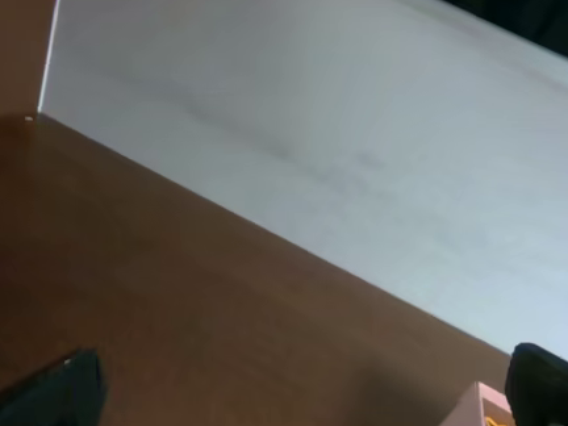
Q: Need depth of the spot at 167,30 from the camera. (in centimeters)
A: approx. 62.1 cm
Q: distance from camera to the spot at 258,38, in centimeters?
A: approx. 58.6 cm
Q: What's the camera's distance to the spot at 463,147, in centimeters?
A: approx. 55.0 cm
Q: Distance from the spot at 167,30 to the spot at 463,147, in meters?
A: approx. 0.444 m
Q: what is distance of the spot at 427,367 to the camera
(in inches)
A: approx. 20.6 in
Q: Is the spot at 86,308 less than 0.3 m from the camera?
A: no
